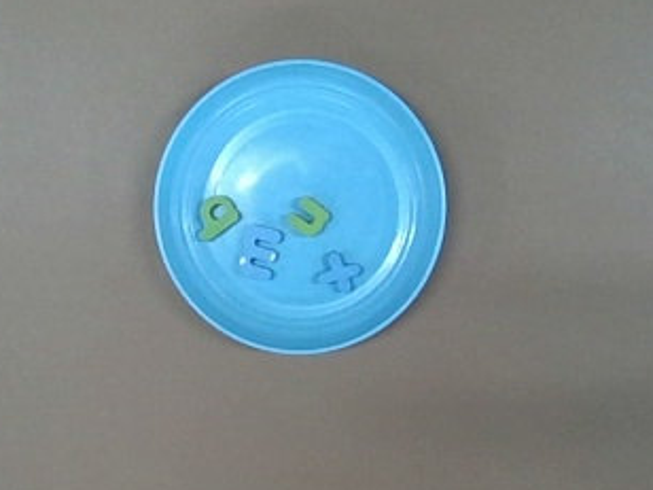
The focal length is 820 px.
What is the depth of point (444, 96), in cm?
57.1
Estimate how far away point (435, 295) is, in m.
0.591
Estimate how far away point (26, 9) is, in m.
0.573
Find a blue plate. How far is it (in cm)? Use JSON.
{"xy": [299, 181], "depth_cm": 57.6}
